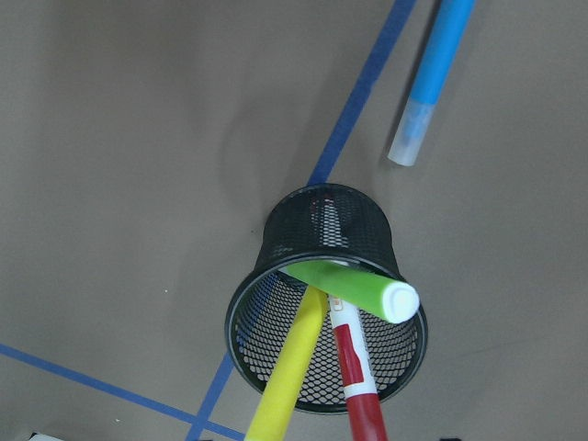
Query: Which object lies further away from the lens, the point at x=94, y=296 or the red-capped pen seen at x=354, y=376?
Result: The point at x=94, y=296.
